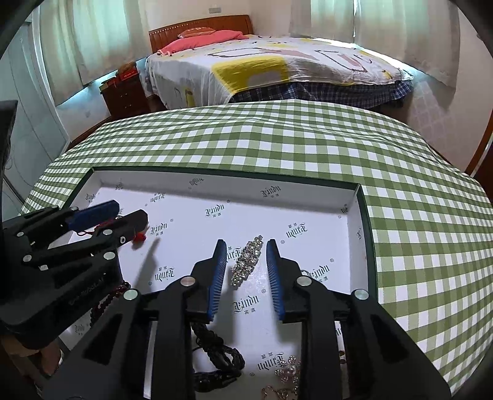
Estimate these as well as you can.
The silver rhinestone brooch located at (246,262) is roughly 16 millimeters across.
